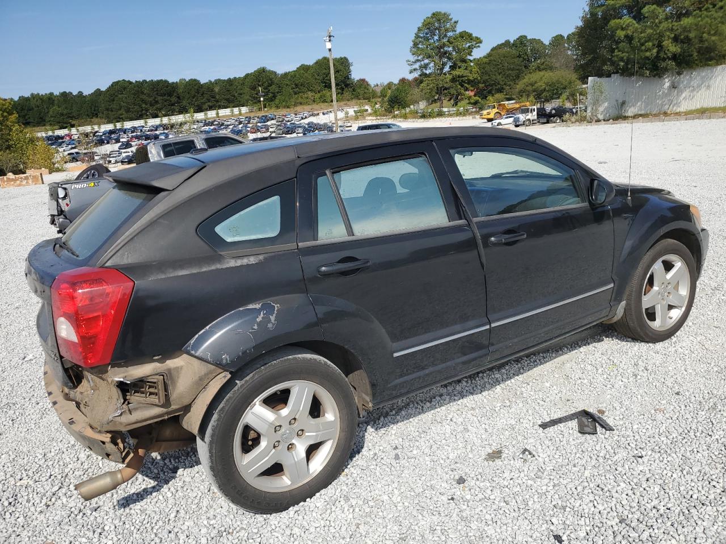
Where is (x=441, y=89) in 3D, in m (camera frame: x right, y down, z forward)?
(11.18, -26.03, 77.38)

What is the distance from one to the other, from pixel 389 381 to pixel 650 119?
33.4m

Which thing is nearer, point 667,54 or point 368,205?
point 368,205

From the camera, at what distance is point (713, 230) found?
24.0 ft

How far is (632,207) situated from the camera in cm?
390

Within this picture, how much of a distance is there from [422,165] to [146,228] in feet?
5.13

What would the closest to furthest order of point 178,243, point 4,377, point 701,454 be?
1. point 178,243
2. point 701,454
3. point 4,377

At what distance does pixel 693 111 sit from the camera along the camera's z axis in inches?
1292

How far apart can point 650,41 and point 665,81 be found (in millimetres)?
3019

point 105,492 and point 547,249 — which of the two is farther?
point 547,249

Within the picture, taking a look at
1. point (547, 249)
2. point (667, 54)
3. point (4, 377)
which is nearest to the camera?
point (547, 249)

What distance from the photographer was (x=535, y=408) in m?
3.50

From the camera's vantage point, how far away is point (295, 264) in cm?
262

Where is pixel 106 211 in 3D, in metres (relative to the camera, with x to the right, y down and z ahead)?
(-1.34, -0.32, 2.85)

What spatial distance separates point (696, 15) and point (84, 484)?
39.8 m

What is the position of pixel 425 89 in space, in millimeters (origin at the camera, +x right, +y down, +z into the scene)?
(8776, -25612, 76125)

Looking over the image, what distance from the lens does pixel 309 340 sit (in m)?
2.66

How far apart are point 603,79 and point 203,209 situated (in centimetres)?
4016

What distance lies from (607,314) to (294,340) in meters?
2.49

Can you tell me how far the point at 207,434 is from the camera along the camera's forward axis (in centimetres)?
245

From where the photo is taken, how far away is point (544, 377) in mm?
3875

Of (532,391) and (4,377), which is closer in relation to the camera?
(532,391)

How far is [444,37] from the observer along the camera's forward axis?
78250 mm
